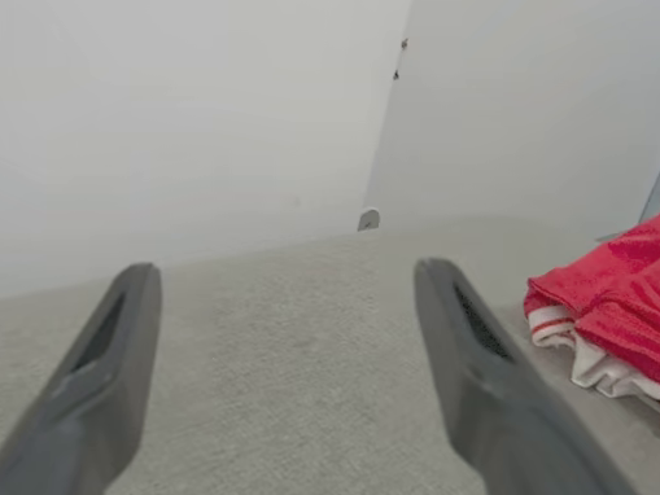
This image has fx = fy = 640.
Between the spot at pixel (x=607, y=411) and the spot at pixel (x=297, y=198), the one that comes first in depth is the spot at pixel (x=607, y=411).
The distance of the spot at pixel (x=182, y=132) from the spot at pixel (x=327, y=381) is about 31.6 centimeters.
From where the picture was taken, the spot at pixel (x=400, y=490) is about 26.8 centimeters away.
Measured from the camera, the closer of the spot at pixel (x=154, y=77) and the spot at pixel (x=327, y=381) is the spot at pixel (x=327, y=381).
